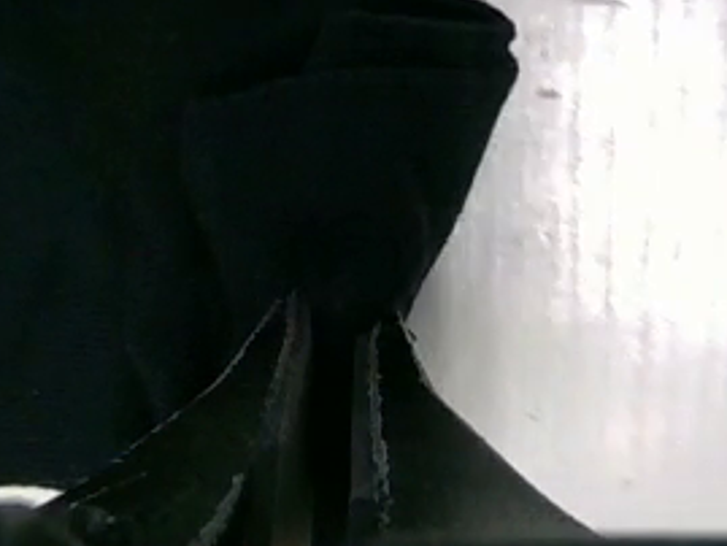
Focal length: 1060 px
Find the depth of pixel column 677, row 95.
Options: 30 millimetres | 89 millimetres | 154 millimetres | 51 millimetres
154 millimetres
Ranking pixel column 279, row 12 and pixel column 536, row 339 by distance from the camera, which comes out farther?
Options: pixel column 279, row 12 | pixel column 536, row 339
pixel column 536, row 339
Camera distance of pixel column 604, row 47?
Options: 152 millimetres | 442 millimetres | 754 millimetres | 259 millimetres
152 millimetres
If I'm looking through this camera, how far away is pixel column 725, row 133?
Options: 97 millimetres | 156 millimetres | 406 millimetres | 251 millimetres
156 millimetres
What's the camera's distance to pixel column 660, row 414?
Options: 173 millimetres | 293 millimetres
173 millimetres
